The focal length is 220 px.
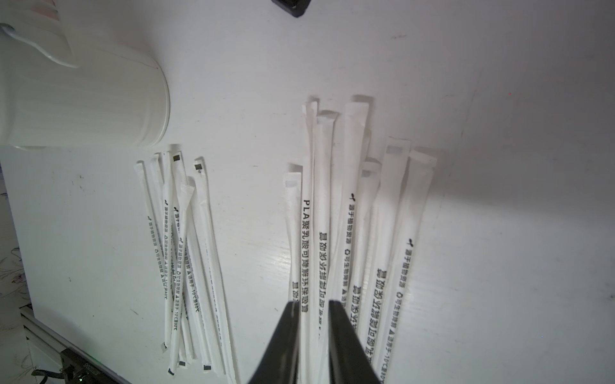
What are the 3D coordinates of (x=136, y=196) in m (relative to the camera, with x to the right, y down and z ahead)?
(-0.210, 0.007, 0.261)

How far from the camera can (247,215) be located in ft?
0.651

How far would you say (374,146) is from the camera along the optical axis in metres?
0.146

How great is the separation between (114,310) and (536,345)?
481 millimetres

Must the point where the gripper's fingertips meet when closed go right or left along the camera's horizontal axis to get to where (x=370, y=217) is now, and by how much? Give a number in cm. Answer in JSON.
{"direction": "right", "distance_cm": 4.3}

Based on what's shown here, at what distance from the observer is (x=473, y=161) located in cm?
12.7

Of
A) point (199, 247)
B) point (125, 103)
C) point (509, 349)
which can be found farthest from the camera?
point (199, 247)

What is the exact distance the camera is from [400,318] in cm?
15.8

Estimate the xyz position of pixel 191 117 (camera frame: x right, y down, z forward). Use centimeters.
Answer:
(-11.4, -6.6, 20.7)

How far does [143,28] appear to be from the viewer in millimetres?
215

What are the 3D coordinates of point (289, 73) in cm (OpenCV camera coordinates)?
(-1.6, -8.2, 16.2)

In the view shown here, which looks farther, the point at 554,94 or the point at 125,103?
the point at 125,103

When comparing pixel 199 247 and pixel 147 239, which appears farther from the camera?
pixel 147 239

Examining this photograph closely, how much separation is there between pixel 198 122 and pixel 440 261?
22.7 centimetres

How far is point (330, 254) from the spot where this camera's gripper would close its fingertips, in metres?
0.078

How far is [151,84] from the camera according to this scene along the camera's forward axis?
19.9 cm

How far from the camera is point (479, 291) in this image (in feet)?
0.445

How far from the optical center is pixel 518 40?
0.367 ft

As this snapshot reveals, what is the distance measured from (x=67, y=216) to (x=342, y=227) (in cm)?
44.5

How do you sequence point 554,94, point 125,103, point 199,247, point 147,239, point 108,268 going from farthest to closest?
point 108,268 → point 147,239 → point 199,247 → point 125,103 → point 554,94

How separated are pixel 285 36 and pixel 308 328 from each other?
222mm

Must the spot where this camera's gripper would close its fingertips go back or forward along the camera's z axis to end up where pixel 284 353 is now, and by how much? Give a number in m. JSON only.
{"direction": "back", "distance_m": 0.028}

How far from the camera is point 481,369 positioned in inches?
5.59

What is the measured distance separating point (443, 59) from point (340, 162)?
3.22 inches

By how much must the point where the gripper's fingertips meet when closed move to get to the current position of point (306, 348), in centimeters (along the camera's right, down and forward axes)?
(-0.4, 8.2, 9.9)

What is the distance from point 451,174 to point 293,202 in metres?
0.110

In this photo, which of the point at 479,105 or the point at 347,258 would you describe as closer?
the point at 479,105
